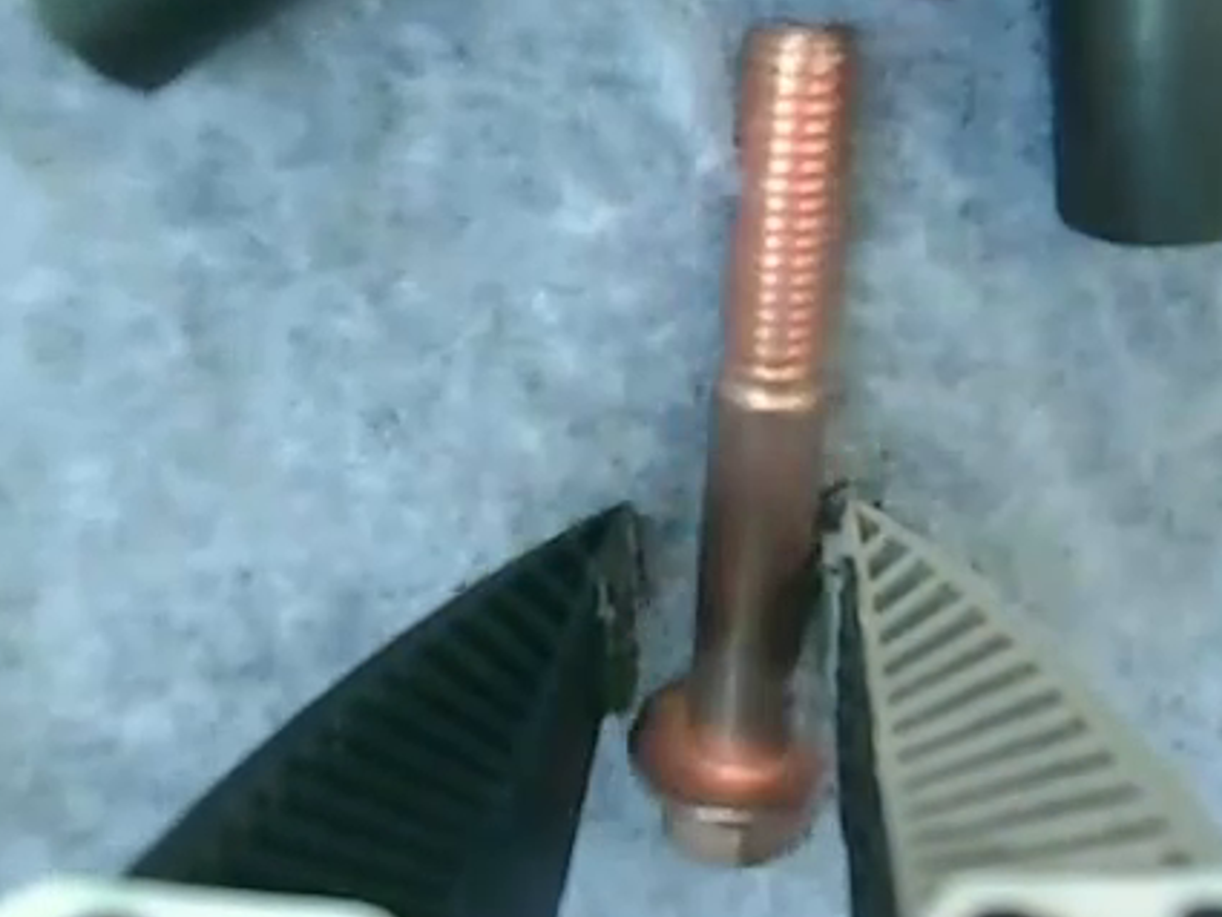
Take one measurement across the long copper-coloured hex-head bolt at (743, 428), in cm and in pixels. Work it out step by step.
True size ~ 7.1 cm
Edge pixels: (722, 860), (763, 28)
Apparent size = sqrt((763 - 722)**2 + (860 - 28)**2) = 833 px
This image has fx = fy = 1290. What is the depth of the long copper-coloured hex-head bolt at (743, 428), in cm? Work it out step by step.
Depth = focal length * true size / apparent size = 1290 * 7.1 / 833 = 11.0 cm
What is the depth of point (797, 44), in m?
0.096
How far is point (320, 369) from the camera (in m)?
0.104
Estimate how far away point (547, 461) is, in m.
0.112
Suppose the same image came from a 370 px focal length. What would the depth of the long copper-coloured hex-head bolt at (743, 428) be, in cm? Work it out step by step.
Depth = focal length * true size / apparent size = 370 * 7.1 / 833 = 3.2 cm
